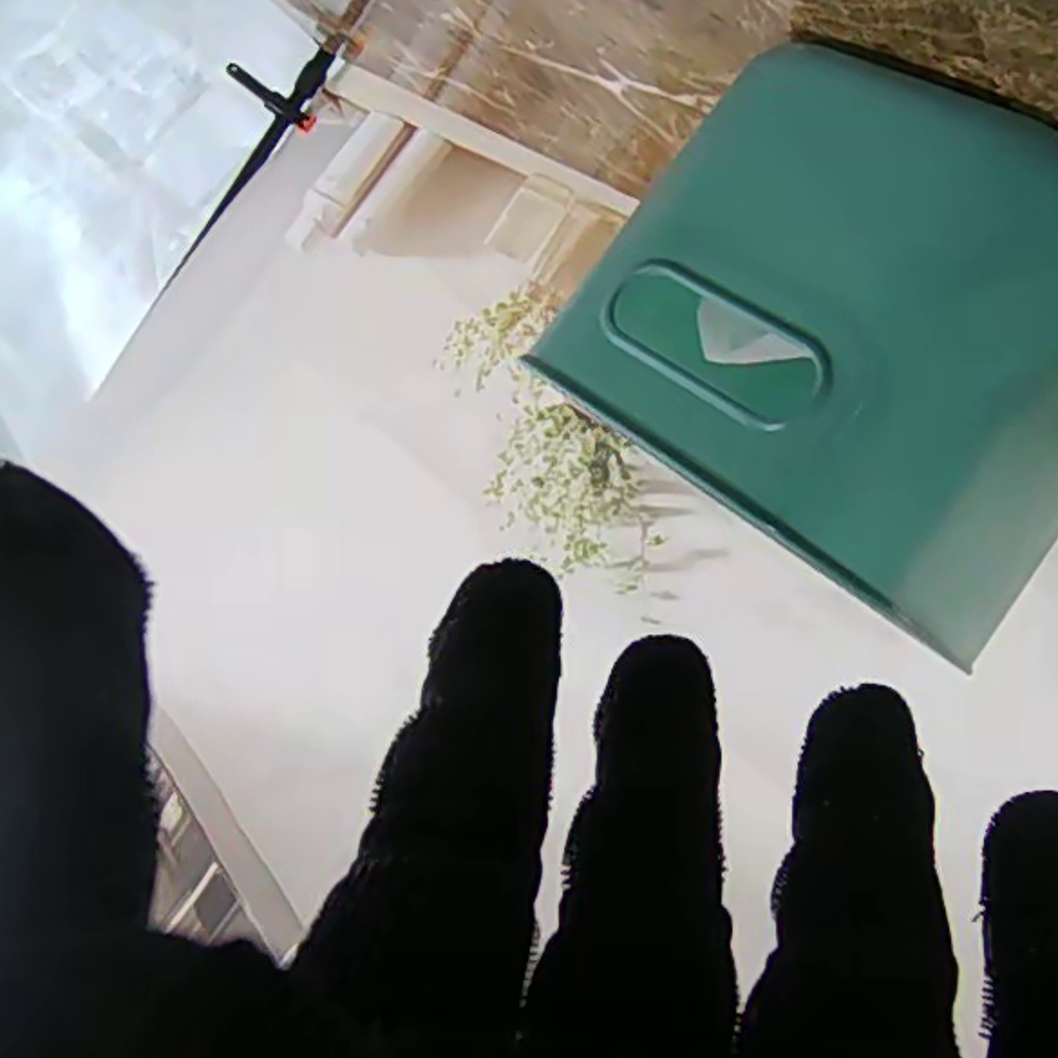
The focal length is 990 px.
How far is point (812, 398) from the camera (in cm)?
28.6
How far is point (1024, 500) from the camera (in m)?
0.363
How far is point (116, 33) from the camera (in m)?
2.062
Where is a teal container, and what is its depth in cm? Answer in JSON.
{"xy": [852, 326], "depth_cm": 28.8}
